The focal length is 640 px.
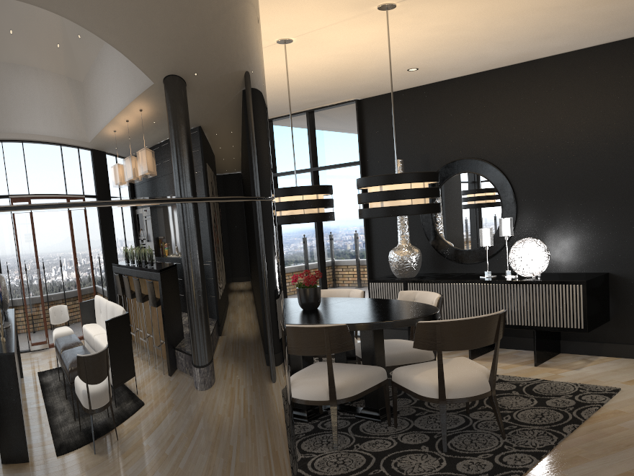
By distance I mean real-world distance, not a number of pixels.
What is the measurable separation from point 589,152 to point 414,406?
285 centimetres

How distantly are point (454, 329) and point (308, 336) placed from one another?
87 centimetres

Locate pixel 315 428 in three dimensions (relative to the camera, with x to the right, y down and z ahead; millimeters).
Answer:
(-13, 1305, 4266)

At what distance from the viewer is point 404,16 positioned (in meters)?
4.42

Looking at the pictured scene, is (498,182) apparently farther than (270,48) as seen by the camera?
Yes

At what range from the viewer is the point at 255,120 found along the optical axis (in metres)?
1.23

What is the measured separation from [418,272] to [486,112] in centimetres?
180

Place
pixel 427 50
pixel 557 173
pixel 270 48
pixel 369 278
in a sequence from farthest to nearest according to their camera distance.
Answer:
pixel 369 278 > pixel 557 173 > pixel 427 50 > pixel 270 48

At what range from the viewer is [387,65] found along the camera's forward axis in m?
5.81

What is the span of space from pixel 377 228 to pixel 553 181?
6.75 ft

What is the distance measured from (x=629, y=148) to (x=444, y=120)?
1828 millimetres

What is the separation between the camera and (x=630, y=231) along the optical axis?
5.53 m

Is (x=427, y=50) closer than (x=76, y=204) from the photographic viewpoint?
No

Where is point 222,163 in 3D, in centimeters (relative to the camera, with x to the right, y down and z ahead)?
(-16, -13, 112)

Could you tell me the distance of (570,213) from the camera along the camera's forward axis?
231 inches

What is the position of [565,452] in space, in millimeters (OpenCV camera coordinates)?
(1431, 1229, 3558)

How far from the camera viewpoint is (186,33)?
3.50 feet

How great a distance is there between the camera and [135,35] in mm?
994

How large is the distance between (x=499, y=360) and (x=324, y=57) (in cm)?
312

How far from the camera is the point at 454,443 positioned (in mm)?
3800

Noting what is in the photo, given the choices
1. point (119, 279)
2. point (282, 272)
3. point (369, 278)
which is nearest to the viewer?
point (119, 279)

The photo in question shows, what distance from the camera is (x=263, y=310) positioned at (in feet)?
3.97

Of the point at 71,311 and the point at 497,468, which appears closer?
the point at 71,311
